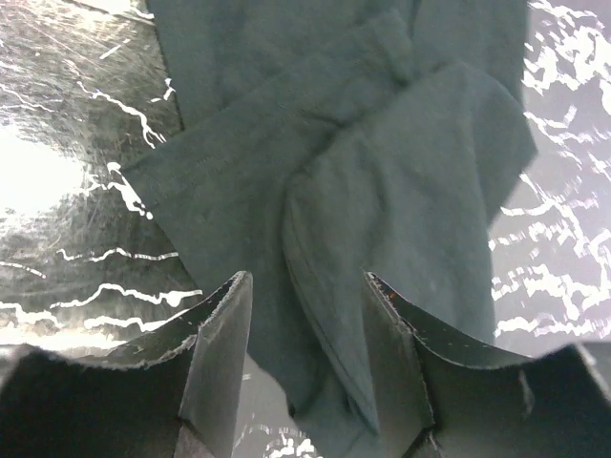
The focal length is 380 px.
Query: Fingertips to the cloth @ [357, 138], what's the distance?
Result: It's 4.3 inches.
